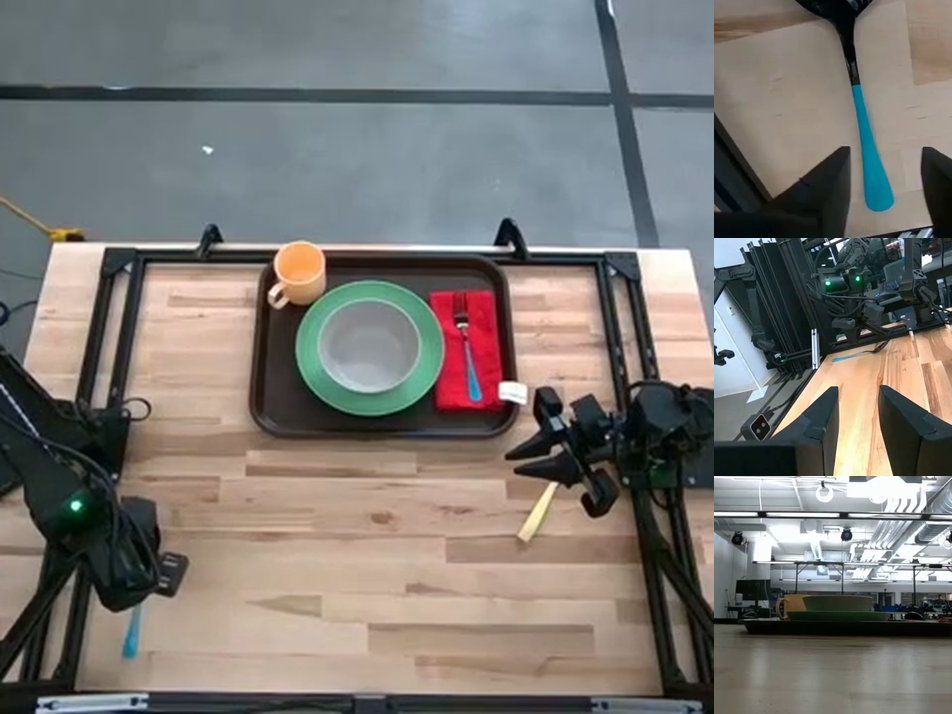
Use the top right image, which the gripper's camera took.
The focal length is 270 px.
The depth gap between the spoon near x=861, y=119 and the farther spot at pixel x=774, y=165 is 31 mm.
The straight-line distance between the spot at pixel x=727, y=132 and the spoon near x=861, y=119 is 81 mm.
Measured in 3D, the distance from the spot at pixel x=774, y=165 to the spot at pixel x=939, y=6 is 142 mm.
Depth-wise, the spot at pixel x=891, y=111 exceeds the spot at pixel x=781, y=41 by 28 mm.
